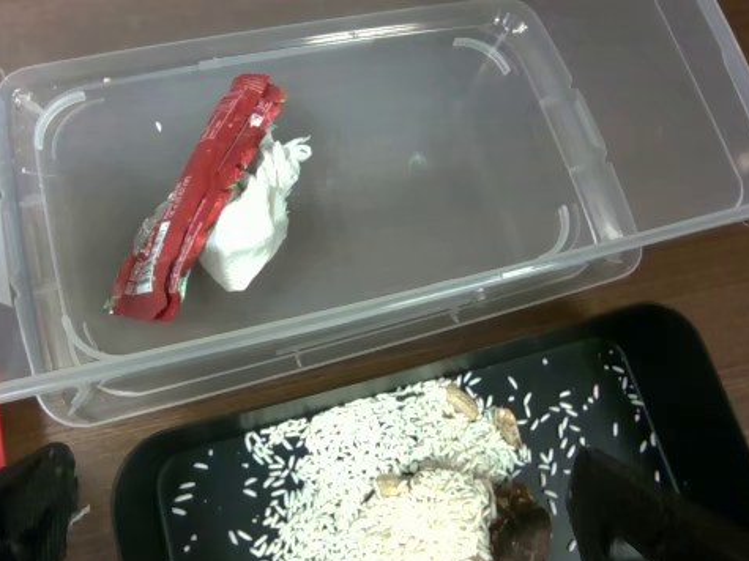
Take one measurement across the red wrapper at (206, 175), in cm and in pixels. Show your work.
Real size ≈ 12.9 cm
Endpoints: (135, 317), (257, 76)
Size in pixels = √((257 - 135)² + (317 - 76)²) = 270 px
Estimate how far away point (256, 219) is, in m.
0.22
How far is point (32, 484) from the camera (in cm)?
8.0
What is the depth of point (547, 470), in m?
0.25
